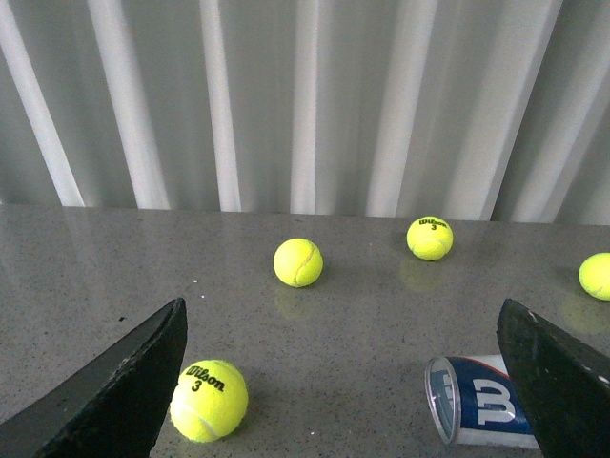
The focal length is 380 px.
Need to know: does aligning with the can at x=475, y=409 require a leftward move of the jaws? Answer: no
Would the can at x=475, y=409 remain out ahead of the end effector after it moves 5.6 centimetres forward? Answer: yes
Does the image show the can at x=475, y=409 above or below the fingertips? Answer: below
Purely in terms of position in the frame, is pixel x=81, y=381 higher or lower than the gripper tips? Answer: lower
